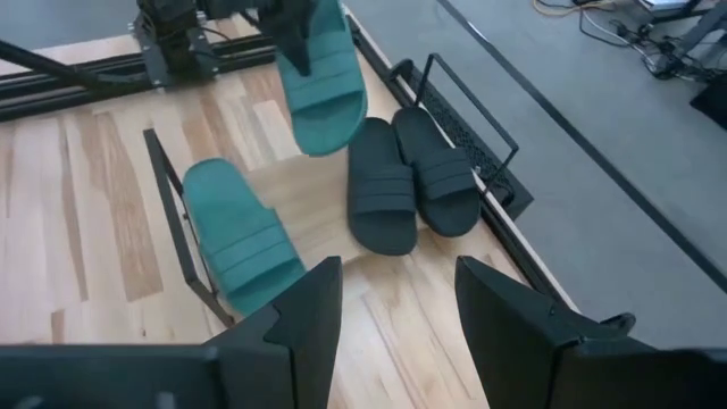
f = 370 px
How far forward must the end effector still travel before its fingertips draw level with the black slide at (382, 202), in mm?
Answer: 375
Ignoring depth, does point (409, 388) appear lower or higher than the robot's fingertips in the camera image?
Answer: lower
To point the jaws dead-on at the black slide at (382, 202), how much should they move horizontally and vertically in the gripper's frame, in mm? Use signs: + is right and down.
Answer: [11, 117]
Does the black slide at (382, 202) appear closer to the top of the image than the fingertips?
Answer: yes
